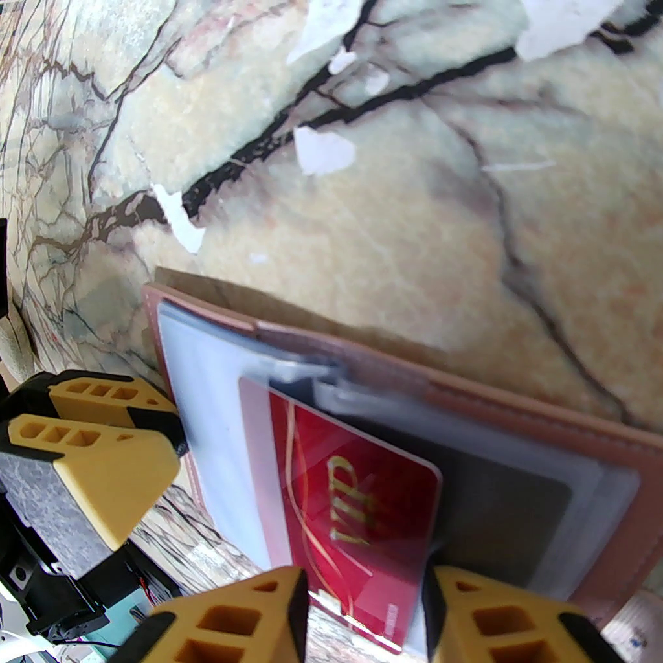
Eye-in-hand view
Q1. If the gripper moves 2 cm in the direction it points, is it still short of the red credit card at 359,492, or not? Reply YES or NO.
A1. NO

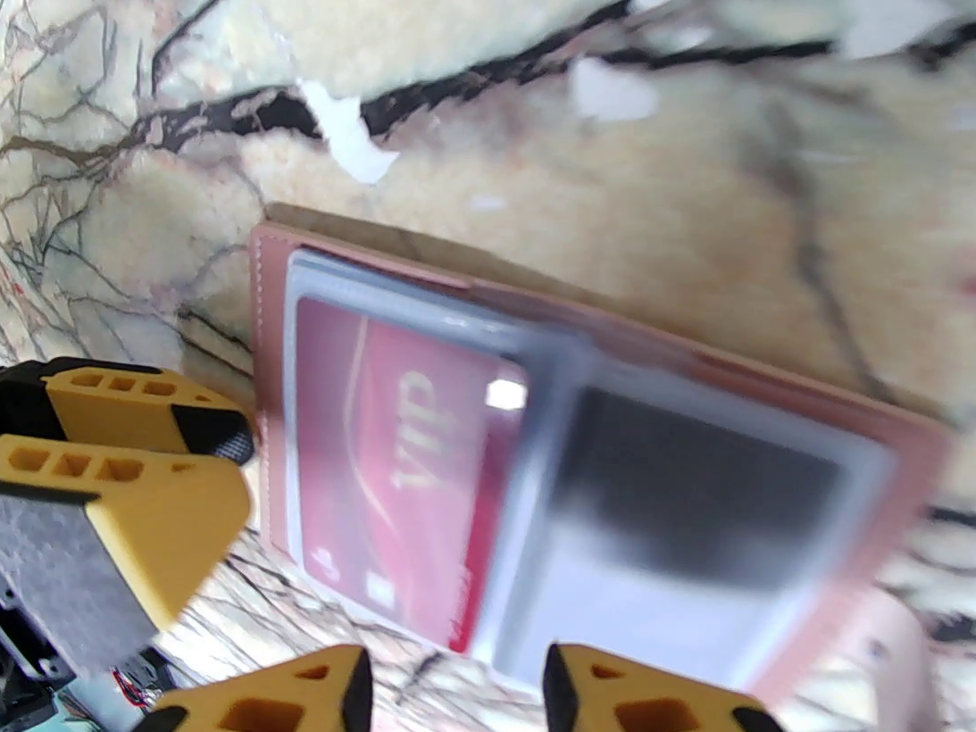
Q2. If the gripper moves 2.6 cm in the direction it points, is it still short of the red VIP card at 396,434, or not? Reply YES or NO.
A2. YES

